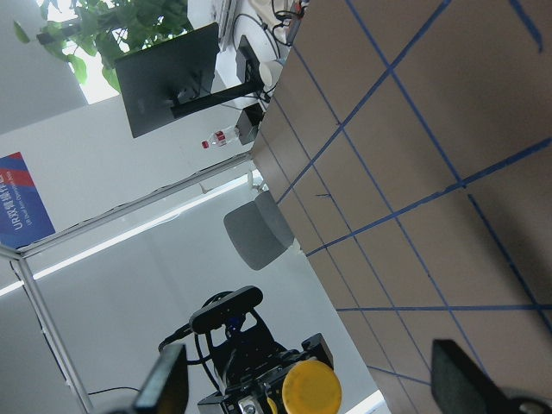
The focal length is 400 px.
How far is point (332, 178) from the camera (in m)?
1.092
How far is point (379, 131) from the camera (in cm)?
82.2
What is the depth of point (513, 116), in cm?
54.6
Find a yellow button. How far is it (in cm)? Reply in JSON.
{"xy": [311, 388], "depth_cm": 33.3}
